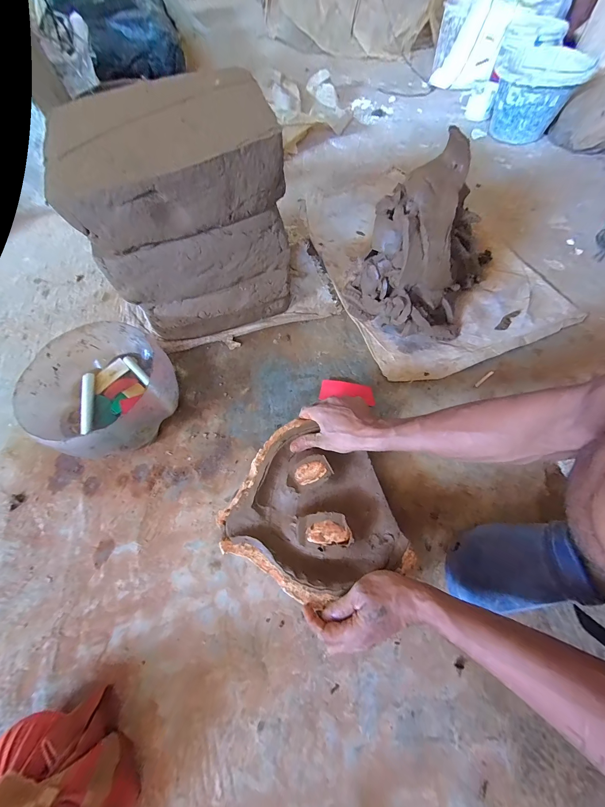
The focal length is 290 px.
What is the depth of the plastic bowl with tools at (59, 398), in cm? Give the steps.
Endpoints: (13, 391), (179, 391)
True span: about 31.6 cm
Span in the image = 179 - 13 = 166 px
Depth = focal length * true span / span in the image = 290 * 31.6 / 166 = 55.2 cm
